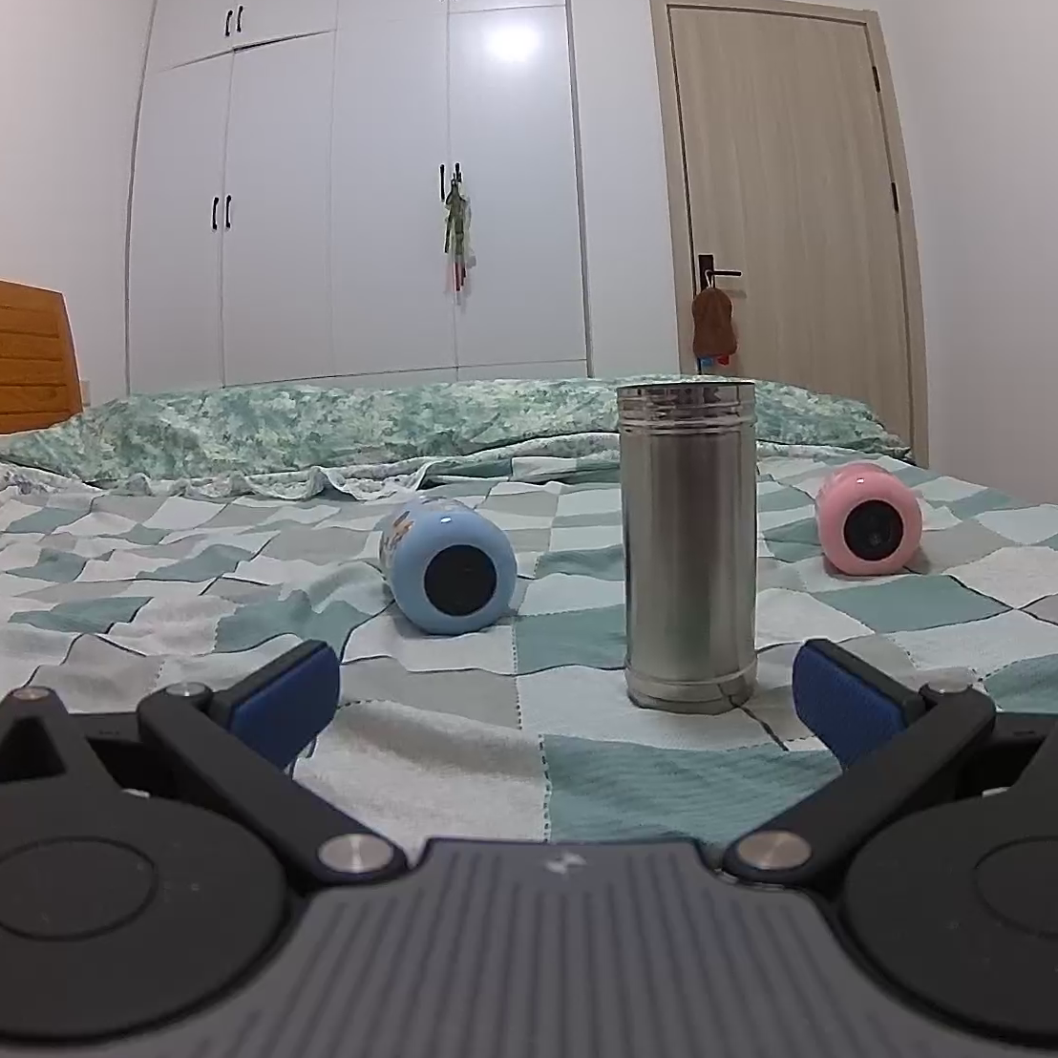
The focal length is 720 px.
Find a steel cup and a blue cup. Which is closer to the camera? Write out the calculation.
Steel cup: at (689, 545), depth ~ 30.0 cm
Blue cup: at (452, 565), depth ~ 43.5 cm
Depths: 30.0 < 43.5
Closer: steel cup
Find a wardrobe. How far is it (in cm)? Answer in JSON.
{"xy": [361, 149], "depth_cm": 225.6}
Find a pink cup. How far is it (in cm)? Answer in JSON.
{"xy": [868, 532], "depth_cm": 49.4}
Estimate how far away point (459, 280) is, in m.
2.308
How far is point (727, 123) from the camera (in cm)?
227.5
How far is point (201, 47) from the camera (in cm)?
219.4
